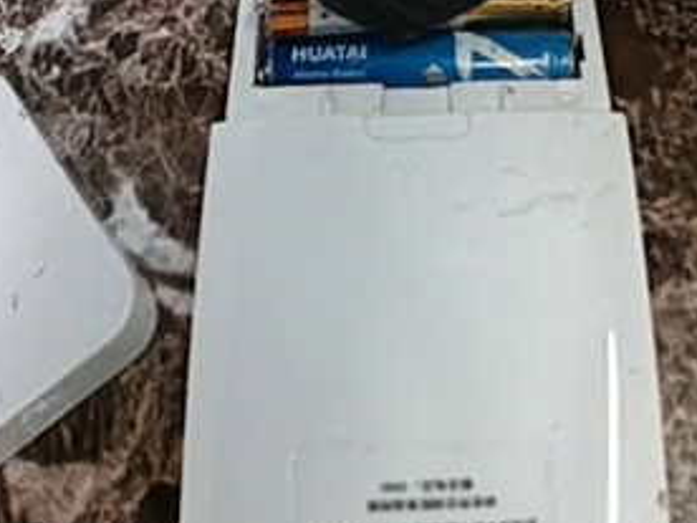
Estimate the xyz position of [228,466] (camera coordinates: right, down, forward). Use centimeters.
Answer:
(-1.3, 2.3, 9.4)

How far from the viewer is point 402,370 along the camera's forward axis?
96 millimetres

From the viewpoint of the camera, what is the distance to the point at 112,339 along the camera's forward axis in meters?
0.11

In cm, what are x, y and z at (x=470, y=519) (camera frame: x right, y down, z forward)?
(1.3, 2.8, 8.9)

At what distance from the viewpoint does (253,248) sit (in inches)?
4.08

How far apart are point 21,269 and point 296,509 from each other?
52mm

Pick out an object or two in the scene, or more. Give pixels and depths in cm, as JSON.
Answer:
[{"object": "remote", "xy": [415, 400], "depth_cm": 9.4}, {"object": "seated battery", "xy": [425, 59], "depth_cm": 11.4}]

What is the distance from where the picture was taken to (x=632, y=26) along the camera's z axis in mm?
129

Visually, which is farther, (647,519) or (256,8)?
(256,8)

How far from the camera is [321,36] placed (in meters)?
0.12

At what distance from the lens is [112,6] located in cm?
14.2

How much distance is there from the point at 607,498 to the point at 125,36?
0.10 meters

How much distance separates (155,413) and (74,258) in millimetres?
24

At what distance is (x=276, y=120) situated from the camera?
112 mm

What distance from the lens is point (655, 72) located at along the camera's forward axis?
0.13 metres

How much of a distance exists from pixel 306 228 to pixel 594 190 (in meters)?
0.04
